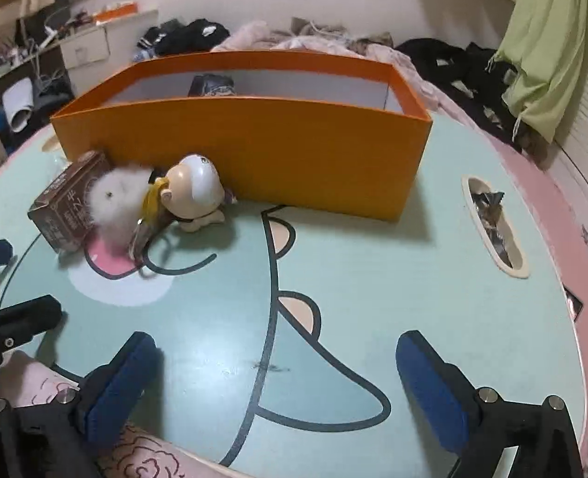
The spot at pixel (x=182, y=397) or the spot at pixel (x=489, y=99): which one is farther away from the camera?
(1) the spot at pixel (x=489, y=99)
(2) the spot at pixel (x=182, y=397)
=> (1) the spot at pixel (x=489, y=99)
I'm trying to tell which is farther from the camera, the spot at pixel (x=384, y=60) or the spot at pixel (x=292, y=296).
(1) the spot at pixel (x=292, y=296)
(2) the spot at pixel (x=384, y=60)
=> (2) the spot at pixel (x=384, y=60)
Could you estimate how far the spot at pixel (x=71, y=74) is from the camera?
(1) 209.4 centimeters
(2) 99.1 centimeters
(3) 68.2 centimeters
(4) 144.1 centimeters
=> (2) 99.1 centimeters
